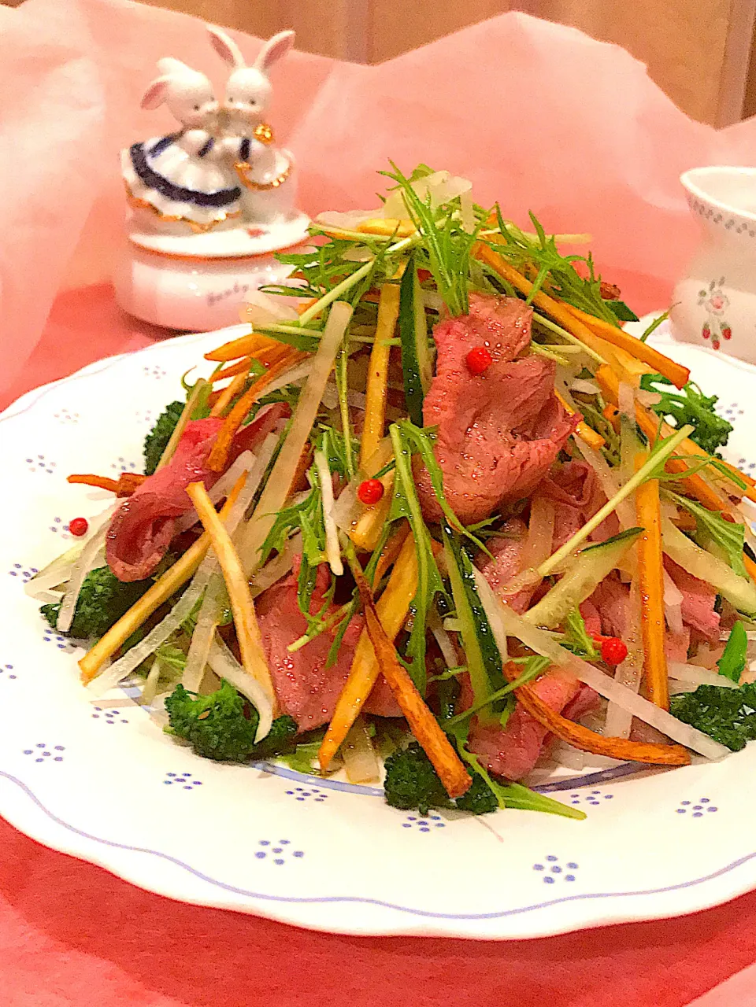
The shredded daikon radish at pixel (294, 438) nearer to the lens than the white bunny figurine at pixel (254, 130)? Yes.
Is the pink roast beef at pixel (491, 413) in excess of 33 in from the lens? No.
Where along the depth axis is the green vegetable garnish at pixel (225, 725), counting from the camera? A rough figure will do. 37 cm.
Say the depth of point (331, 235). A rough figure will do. 42 cm.
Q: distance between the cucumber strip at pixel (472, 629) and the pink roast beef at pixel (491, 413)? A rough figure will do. 6 cm.
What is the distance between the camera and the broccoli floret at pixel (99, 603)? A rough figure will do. 42 cm.
